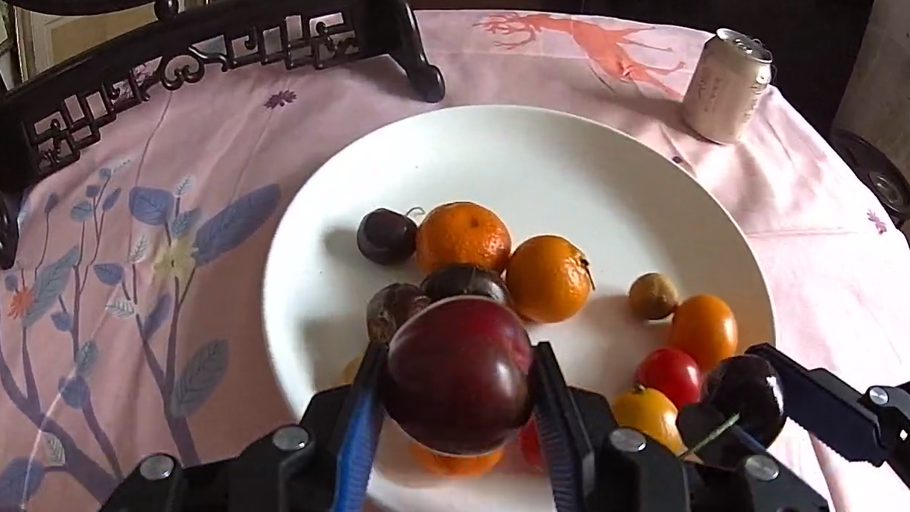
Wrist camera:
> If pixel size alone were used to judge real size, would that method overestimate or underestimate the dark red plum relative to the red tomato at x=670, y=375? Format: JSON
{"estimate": "overestimate"}
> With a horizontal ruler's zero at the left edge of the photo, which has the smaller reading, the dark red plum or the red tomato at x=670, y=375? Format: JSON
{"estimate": "the dark red plum"}
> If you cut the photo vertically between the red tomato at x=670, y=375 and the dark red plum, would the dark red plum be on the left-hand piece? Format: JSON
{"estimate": "yes"}
